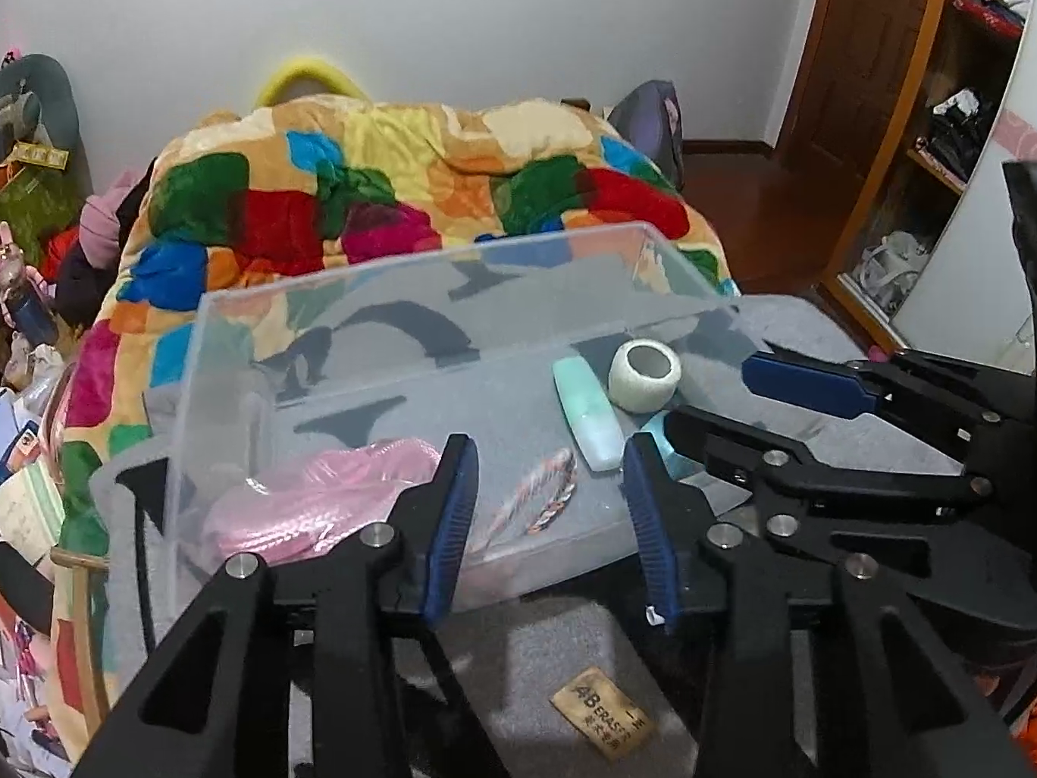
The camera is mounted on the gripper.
> Suppose a laser rangefinder on the camera measures both. Which reflection returns later, the white tape roll or the brown eraser?
the white tape roll
> Assuming they are the same real size, which would fill less of this camera's frame, the brown eraser or the white tape roll?
the white tape roll
